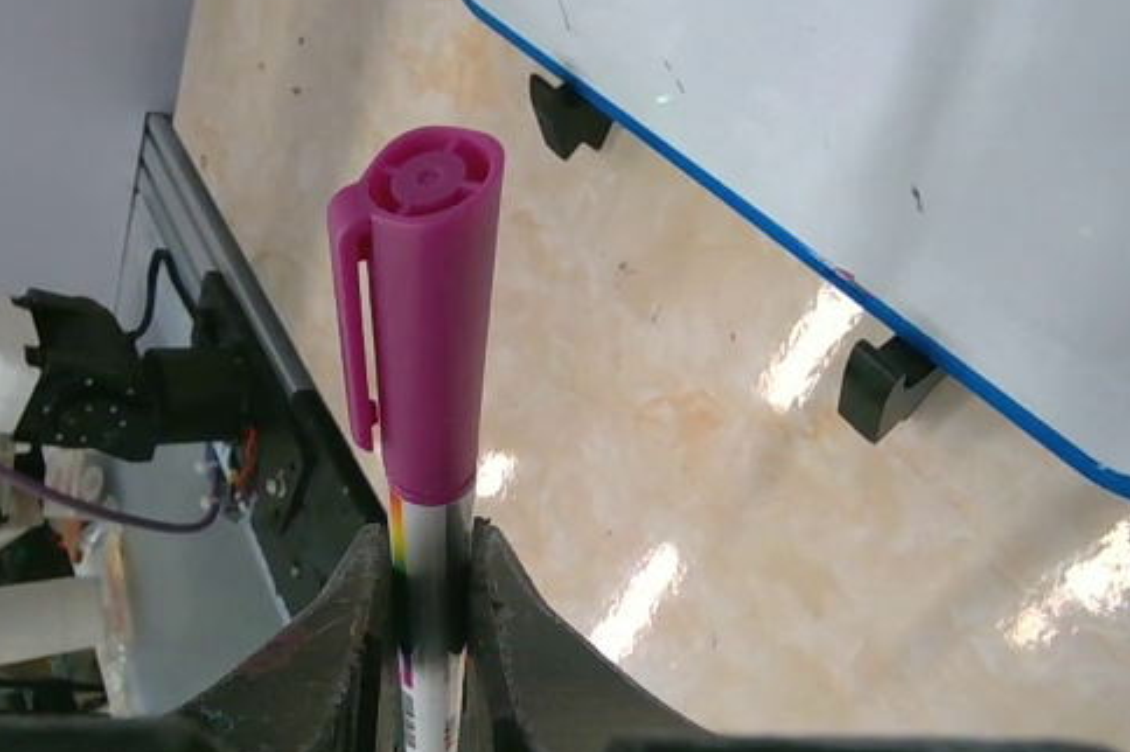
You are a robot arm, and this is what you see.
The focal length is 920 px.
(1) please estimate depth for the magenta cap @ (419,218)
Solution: 3 in
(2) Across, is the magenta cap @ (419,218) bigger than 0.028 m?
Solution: no
